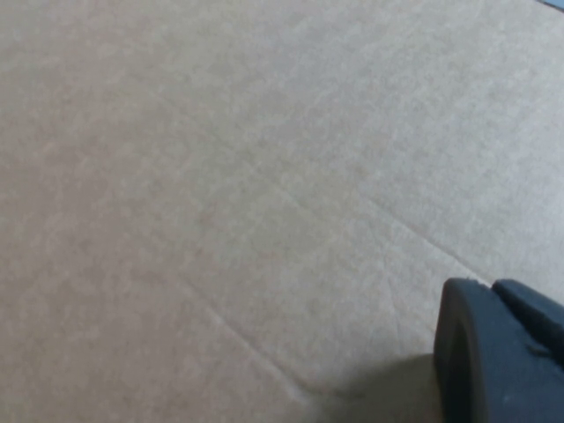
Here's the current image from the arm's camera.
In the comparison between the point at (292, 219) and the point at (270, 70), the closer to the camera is the point at (292, 219).
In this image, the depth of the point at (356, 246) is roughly 153 mm.
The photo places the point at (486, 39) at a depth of 220 mm.
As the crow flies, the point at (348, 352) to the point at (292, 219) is 43 mm.
